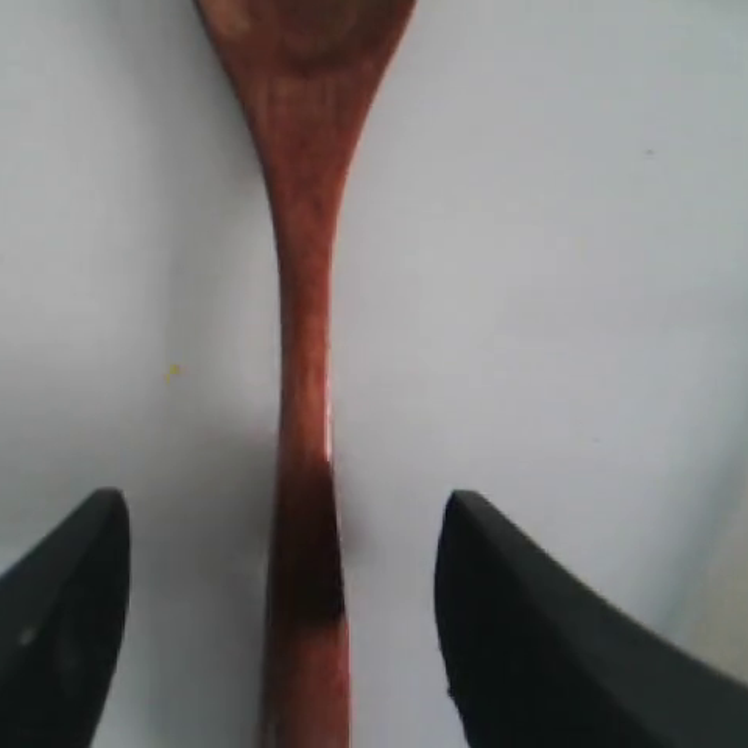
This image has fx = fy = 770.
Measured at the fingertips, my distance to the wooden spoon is 2.9 in.
